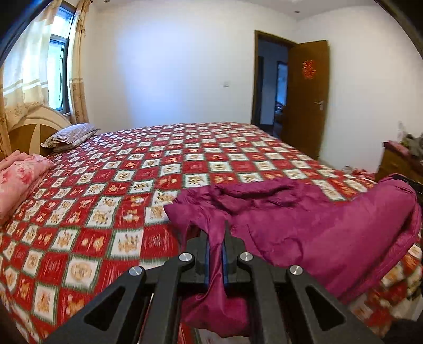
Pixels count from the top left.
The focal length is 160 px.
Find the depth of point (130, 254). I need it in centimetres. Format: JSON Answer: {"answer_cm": 28.5}
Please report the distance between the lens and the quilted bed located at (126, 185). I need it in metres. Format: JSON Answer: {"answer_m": 0.517}
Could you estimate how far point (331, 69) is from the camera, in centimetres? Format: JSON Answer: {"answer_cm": 140.9}
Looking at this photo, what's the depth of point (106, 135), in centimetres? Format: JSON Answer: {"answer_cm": 119.8}
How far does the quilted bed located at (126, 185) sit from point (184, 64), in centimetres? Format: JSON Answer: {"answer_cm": 211.8}
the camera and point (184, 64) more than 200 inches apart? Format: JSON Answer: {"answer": false}
